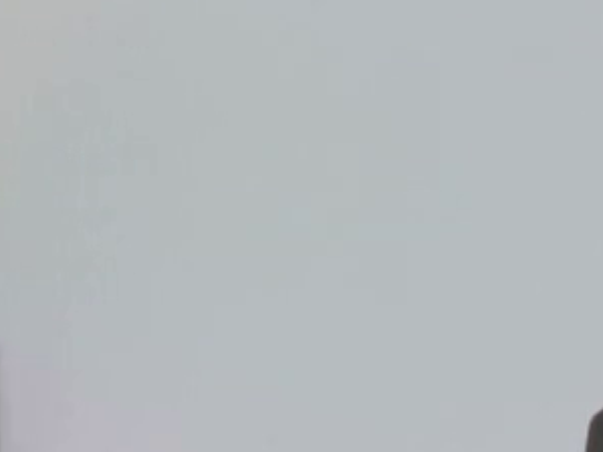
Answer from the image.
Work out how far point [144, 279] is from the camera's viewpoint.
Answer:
I'd estimate 79.3 centimeters.
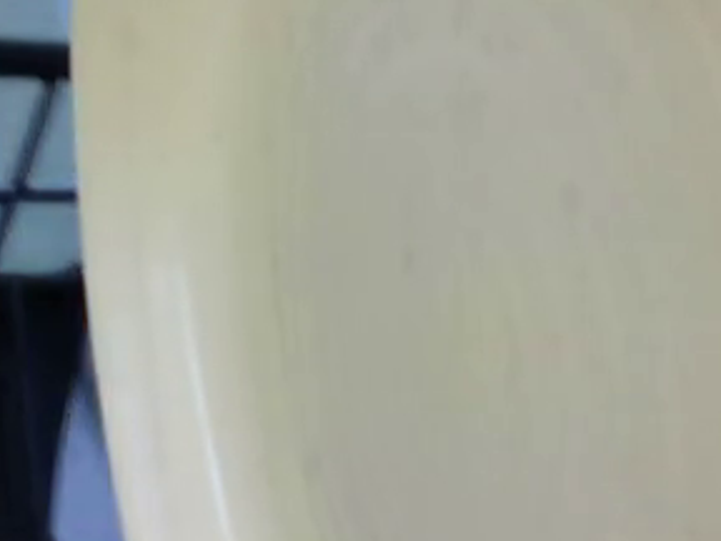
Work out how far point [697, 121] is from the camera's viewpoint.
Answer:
I'd estimate 12.6 centimeters.
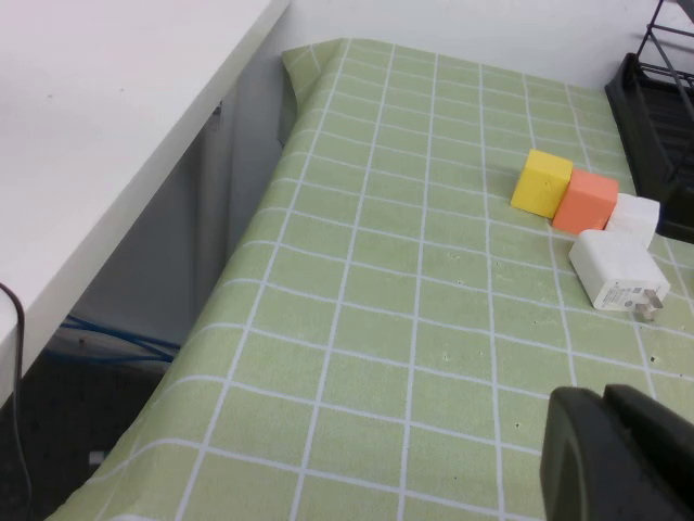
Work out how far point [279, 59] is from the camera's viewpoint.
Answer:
I'd estimate 78.6 centimeters.
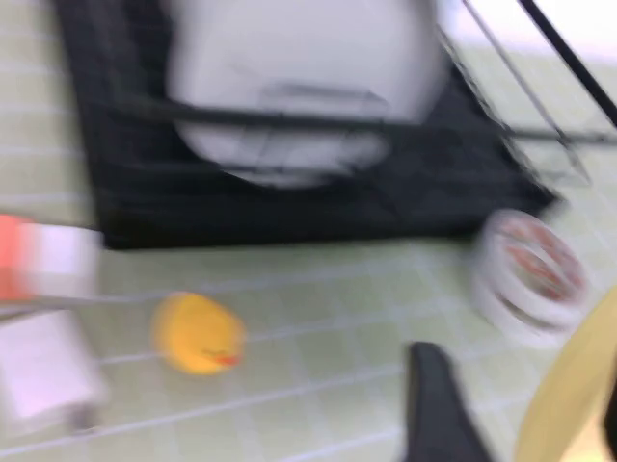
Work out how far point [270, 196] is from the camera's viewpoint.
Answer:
I'd estimate 45.6 centimeters.
